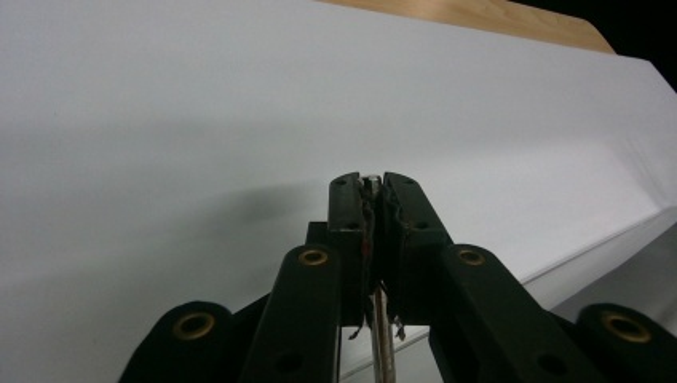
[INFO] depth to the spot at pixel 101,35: 0.132 m
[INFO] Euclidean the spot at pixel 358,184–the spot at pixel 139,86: 0.093 m
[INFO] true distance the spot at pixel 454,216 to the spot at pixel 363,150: 0.055 m
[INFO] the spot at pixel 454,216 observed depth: 0.169 m
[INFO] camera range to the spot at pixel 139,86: 0.129 m
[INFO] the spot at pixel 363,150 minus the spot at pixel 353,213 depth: 0.077 m
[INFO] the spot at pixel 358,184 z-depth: 0.103 m
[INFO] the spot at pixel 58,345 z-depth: 0.087 m
